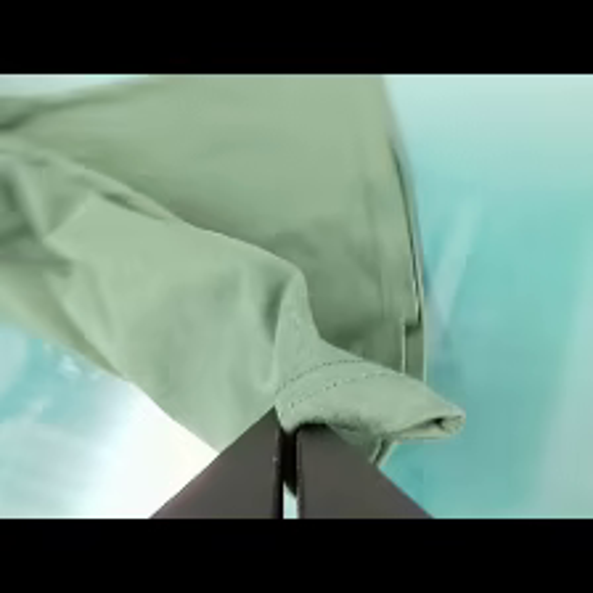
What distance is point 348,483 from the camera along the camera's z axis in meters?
0.121

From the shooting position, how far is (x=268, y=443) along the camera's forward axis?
0.462 feet

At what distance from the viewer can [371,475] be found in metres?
0.124

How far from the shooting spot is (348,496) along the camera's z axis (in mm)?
115

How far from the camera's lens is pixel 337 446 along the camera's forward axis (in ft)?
0.457

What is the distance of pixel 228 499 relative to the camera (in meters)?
0.112
